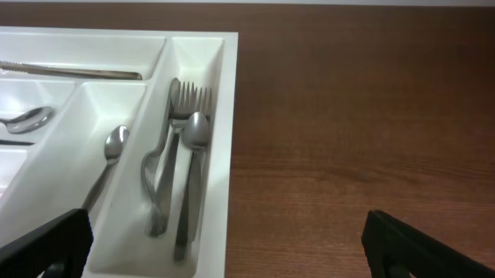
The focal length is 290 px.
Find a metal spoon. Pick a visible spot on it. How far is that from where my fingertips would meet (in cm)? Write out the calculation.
Where the fingertips would meet: at (223, 223), depth ≈ 9.5 cm
Metal spoon: at (196, 132), depth ≈ 30.8 cm
Forward = object depth - fingertip depth = 30.8 - 9.5 = 21.3 cm
Right of the fingertips ≈ -3.0 cm
Down from the fingertips ≈ -2.0 cm
Distance = √(forward² + right² + down²) = √(21.3² + (-3.0)² + (-2.0)²) = 21.6 cm
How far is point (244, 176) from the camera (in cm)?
29.1
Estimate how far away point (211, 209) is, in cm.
21.2
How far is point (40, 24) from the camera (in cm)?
53.2
